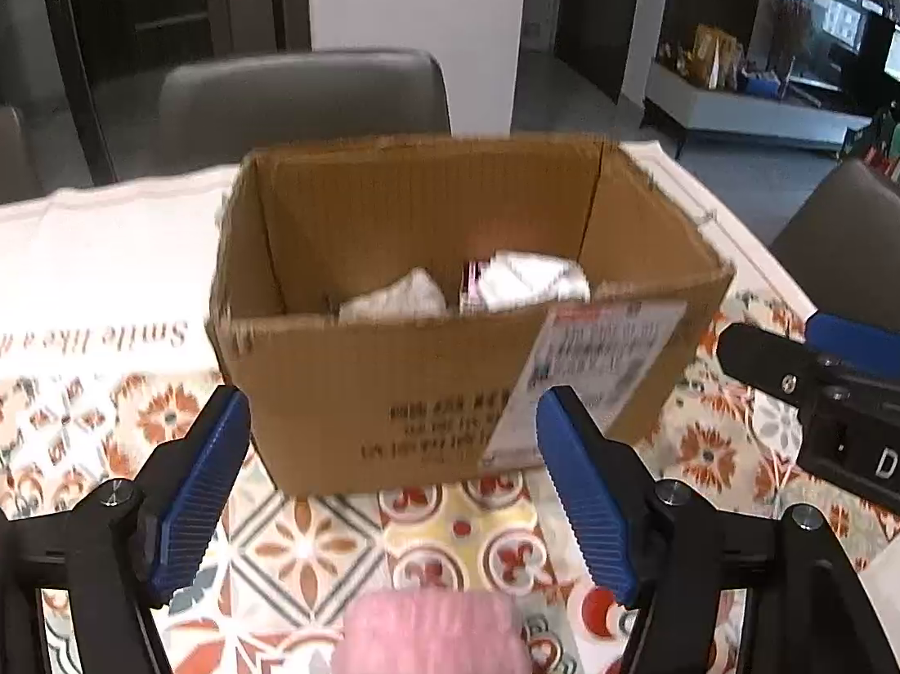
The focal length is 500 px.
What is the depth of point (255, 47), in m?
1.343
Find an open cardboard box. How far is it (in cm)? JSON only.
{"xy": [465, 403], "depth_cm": 21.5}
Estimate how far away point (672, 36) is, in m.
2.045
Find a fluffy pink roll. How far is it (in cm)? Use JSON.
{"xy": [432, 649], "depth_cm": 16.8}
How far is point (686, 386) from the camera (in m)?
0.324
